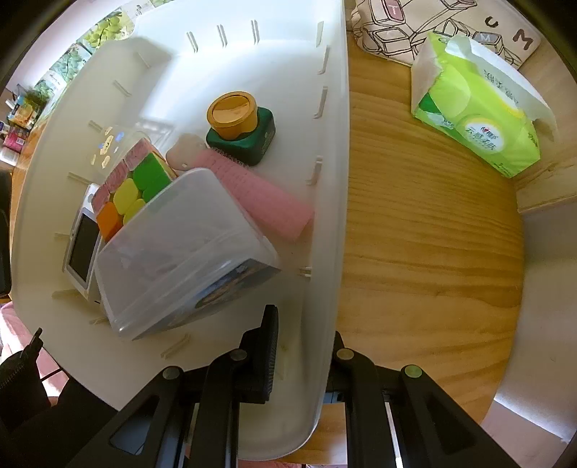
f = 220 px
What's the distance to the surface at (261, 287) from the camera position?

about 5.6 in

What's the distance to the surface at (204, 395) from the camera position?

about 2.2 in

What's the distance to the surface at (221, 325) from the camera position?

about 5.6 in

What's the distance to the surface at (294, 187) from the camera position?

about 5.7 in

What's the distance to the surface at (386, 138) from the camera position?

about 5.9 in

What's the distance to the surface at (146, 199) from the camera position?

about 3.6 in

